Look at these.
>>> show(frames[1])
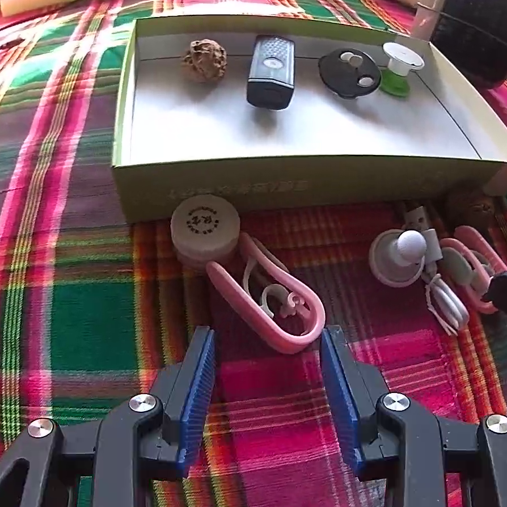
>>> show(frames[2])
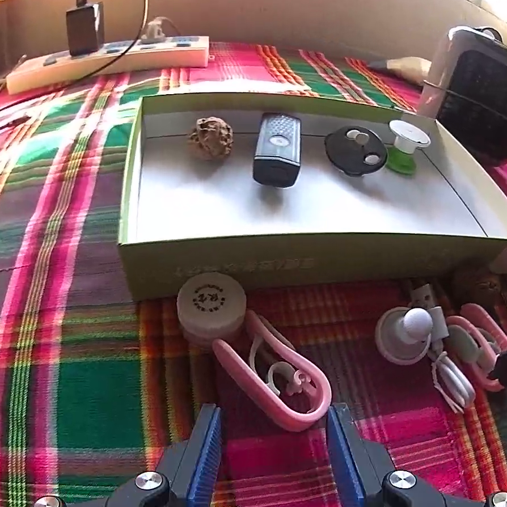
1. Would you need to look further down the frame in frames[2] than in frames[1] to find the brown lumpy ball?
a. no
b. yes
b
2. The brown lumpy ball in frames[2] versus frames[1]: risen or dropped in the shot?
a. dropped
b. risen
a
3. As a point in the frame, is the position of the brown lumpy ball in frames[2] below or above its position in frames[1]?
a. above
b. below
b
